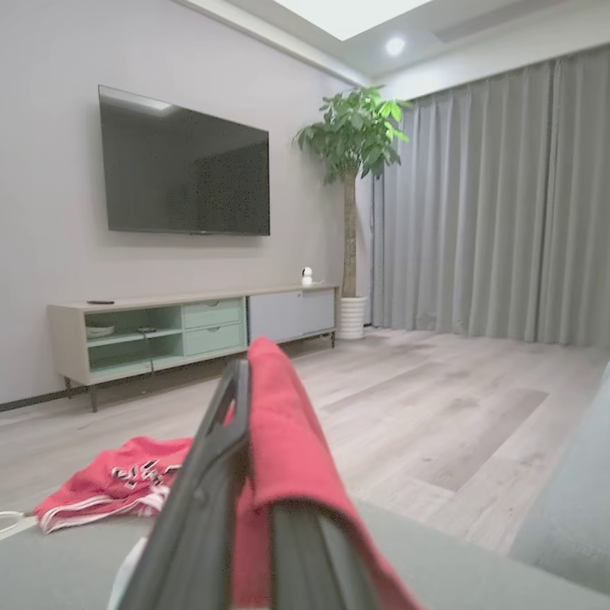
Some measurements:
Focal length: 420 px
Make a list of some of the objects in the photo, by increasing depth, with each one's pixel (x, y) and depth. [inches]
tv cabinet: [94, 346], 80.6 in
black flat-screen television: [169, 167], 94.3 in
green potted tree: [357, 133], 123.1 in

